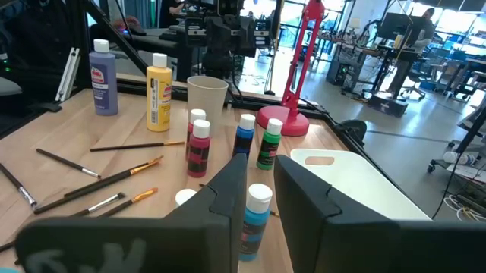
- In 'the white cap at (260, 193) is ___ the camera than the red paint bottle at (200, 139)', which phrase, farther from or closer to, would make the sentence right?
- Closer to.
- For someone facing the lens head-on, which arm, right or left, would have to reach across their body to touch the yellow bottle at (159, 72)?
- Left.
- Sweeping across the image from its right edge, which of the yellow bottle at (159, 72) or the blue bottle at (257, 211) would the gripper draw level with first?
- The blue bottle.
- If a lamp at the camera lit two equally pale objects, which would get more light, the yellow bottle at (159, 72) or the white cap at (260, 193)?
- The white cap.
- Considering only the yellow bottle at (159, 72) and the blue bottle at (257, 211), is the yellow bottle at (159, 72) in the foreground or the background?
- The background.
